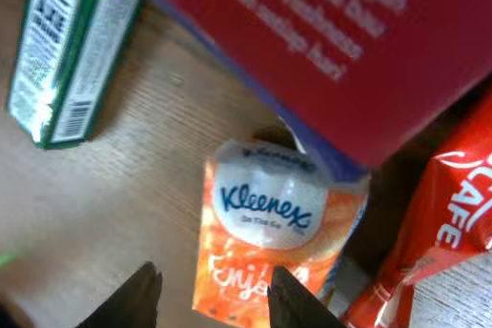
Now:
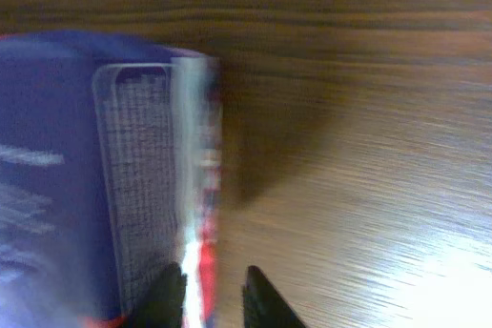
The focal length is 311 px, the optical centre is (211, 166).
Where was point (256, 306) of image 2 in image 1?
on the gripper
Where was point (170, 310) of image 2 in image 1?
on the gripper
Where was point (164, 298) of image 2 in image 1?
on the gripper
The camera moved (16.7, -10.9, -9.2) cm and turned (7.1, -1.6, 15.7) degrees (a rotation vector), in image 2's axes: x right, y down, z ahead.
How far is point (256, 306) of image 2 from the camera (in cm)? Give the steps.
In image 1: it moves with the camera, so can't triangulate
Depth: about 7.0 cm
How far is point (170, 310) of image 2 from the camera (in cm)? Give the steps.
In image 1: it moves with the camera, so can't triangulate
Depth: about 7.2 cm
